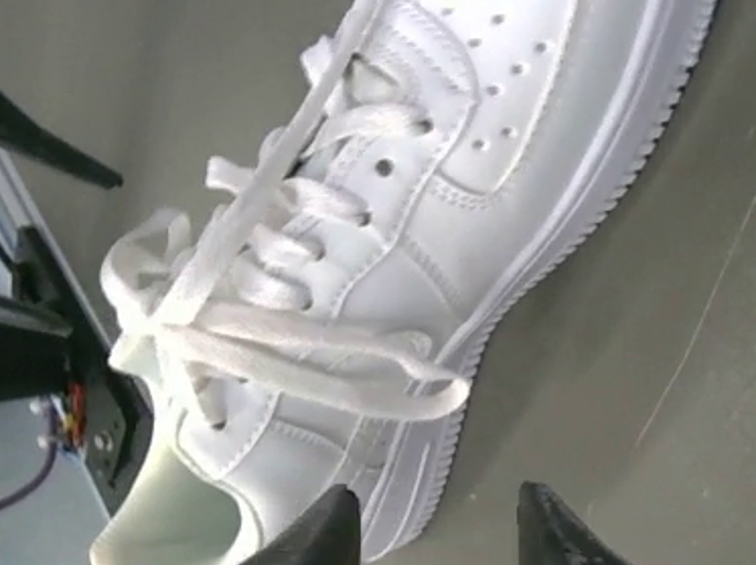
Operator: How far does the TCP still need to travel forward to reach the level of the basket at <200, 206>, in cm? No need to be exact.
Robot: This photo doesn't show any basket.
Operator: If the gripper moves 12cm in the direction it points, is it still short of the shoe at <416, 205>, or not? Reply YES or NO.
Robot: NO
